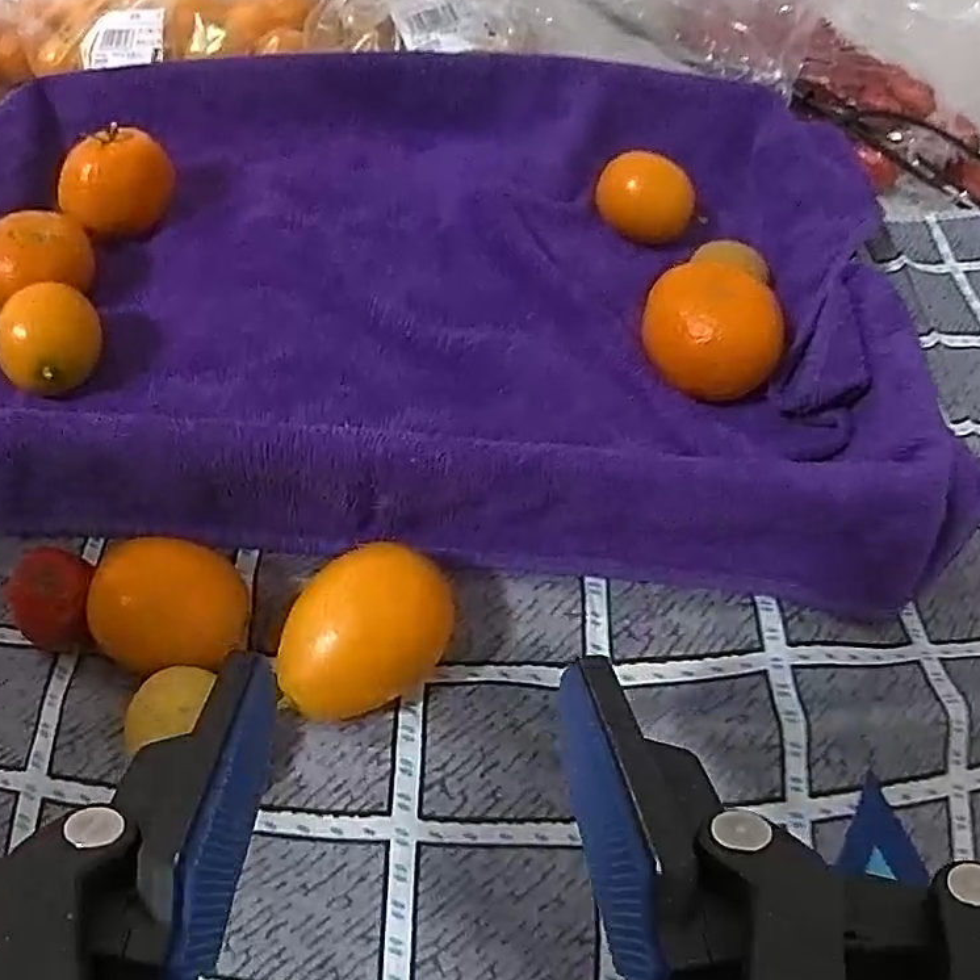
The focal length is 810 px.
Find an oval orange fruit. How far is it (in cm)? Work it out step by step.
Position in the image: (367, 631)
Edge pixels: (309, 720), (417, 553)
Apparent size = √((417 - 309)² + (720 - 553)²) = 199 px
True size ≈ 4.2 cm
Distance from the camera = focal length × true size / apparent size = 810 × 4.2 / 199 = 17.1 cm
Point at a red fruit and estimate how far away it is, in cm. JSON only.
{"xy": [49, 595], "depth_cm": 17.1}
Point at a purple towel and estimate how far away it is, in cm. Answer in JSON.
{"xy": [403, 313], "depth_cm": 24.0}
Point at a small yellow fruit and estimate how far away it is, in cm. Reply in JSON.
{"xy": [170, 707], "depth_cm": 15.2}
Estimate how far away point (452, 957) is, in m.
0.138
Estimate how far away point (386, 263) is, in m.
0.257
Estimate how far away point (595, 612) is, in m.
0.185
